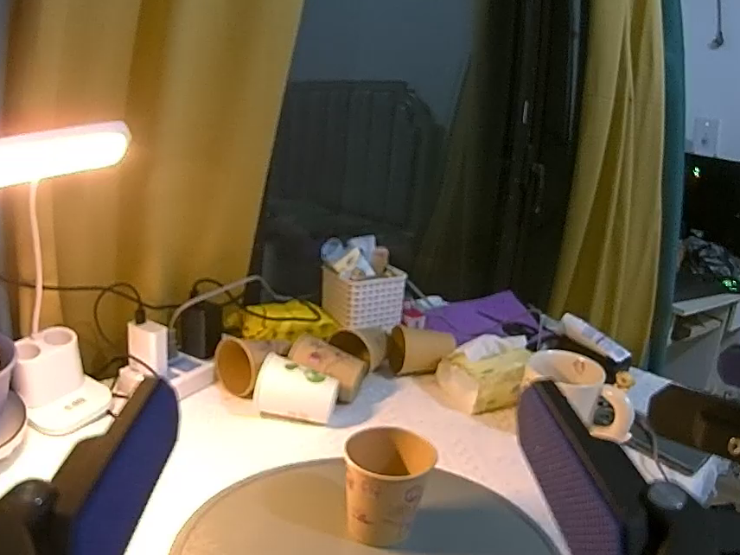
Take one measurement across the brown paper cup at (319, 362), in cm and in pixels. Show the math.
True size ≈ 9.3 cm
Opposite edges: (291, 346), (359, 385)
Size in the image = √((359 - 291)² + (385 - 346)²) = 78 px
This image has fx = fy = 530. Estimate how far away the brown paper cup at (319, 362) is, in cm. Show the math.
Distance from the camera = focal length × true size / size in the image = 530 × 9.3 / 78 = 63.2 cm
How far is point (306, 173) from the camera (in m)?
1.00
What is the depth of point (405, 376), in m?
0.71
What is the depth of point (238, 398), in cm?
61.1
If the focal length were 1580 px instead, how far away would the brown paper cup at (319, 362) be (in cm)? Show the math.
Distance from the camera = focal length × true size / size in the image = 1580 × 9.3 / 78 = 188.4 cm
